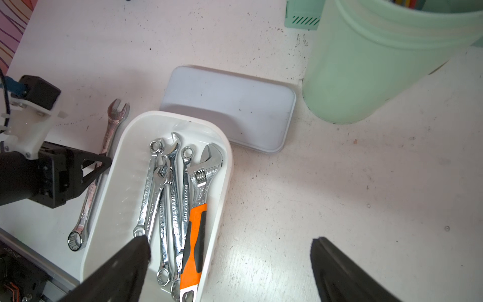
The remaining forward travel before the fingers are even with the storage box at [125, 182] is 150 mm.
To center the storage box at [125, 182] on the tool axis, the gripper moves 171 mm to the left and 71 mm down.
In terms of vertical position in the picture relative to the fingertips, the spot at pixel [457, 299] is further down.
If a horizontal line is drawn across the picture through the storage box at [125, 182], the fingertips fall below it.
